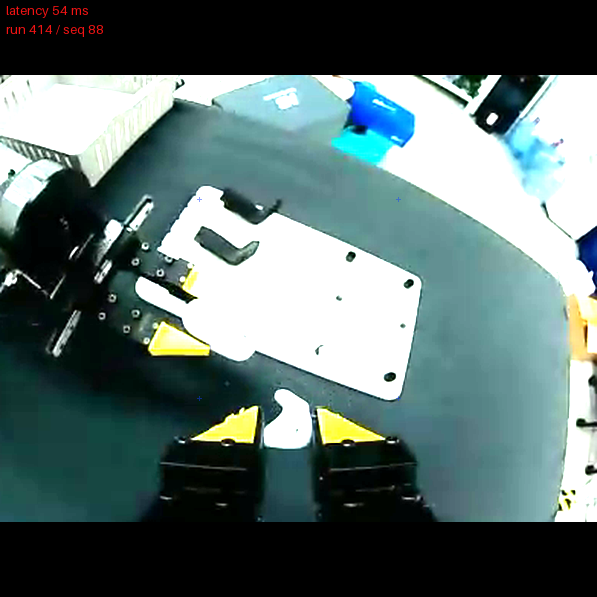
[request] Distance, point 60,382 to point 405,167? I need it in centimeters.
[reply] 193.5 centimetres
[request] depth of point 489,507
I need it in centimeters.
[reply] 29.9 centimetres
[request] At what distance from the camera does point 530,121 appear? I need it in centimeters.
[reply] 201.0 centimetres
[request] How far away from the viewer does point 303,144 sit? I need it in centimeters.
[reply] 45.7 centimetres
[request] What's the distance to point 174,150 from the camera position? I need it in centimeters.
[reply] 39.5 centimetres
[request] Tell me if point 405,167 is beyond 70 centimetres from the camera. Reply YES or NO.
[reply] YES
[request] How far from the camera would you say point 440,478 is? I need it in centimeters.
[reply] 30.4 centimetres
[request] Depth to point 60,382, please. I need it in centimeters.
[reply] 25.0 centimetres
